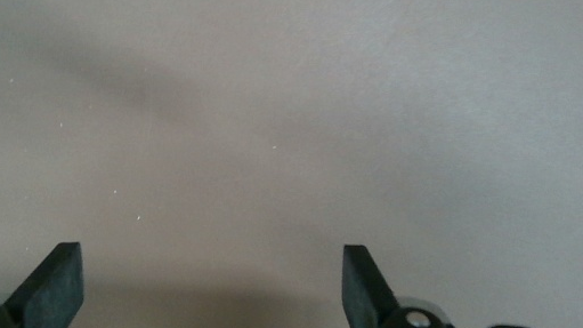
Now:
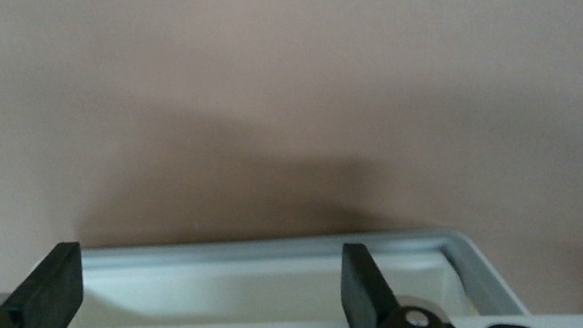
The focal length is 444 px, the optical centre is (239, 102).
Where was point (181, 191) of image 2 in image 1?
out of view
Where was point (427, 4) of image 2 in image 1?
hidden
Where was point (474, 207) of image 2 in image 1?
out of view
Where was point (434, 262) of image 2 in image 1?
out of view
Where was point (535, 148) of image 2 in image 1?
out of view
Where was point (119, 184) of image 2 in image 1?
out of view
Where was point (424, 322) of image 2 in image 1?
on the gripper
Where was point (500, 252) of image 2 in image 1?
out of view
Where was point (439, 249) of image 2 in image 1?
out of view
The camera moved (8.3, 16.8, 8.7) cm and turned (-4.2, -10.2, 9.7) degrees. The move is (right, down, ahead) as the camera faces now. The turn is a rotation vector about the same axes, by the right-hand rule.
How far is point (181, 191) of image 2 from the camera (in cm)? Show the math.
Same point in image 1: out of view, so can't triangulate
Depth by eye ≈ 29.5 cm
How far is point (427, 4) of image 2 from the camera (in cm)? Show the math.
Same point in image 1: hidden, so can't triangulate
Depth by eye ≈ 24.6 cm
